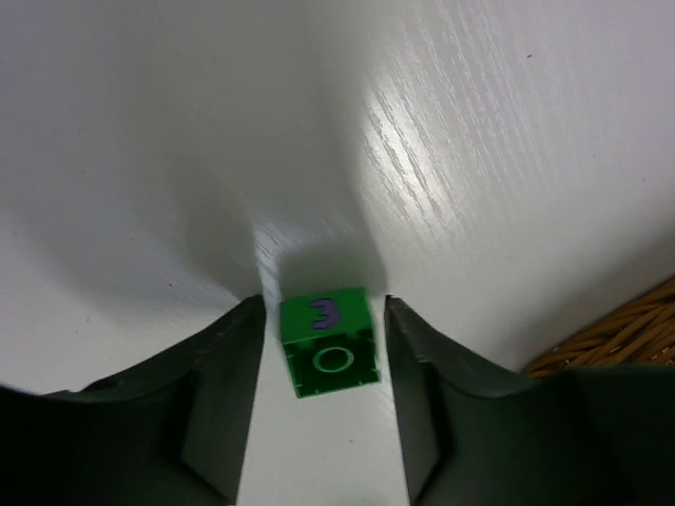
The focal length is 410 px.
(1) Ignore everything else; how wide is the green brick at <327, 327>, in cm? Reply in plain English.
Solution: Edge to edge, the green brick at <327, 327> spans 3.0 centimetres.
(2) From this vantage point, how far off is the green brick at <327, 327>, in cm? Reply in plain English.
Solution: The depth of the green brick at <327, 327> is 13.4 centimetres.
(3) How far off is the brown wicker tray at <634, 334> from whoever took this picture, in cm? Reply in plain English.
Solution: The distance from the camera to the brown wicker tray at <634, 334> is 17.1 centimetres.
